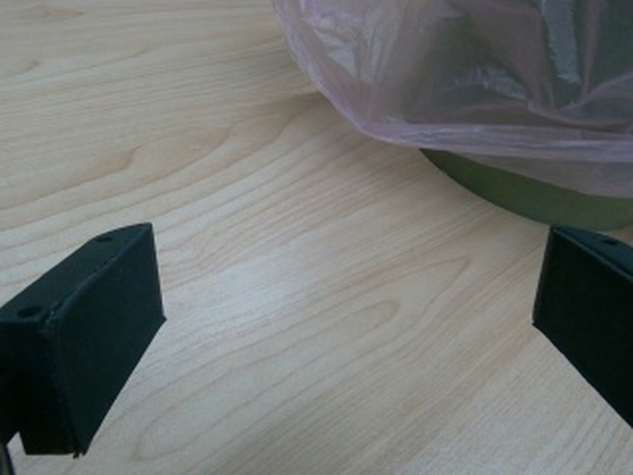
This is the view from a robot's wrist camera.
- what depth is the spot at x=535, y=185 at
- 0.218m
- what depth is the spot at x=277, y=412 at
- 0.132m
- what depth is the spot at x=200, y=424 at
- 0.125m
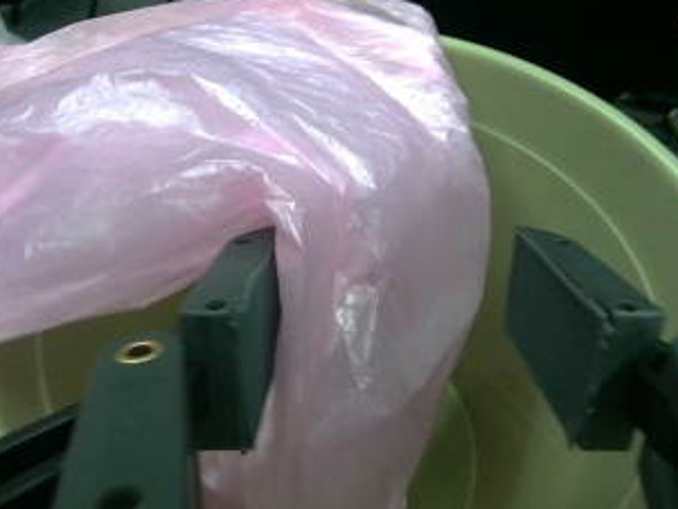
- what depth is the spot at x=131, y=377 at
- 0.065m
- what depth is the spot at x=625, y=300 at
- 0.076m
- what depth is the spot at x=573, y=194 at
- 0.191m
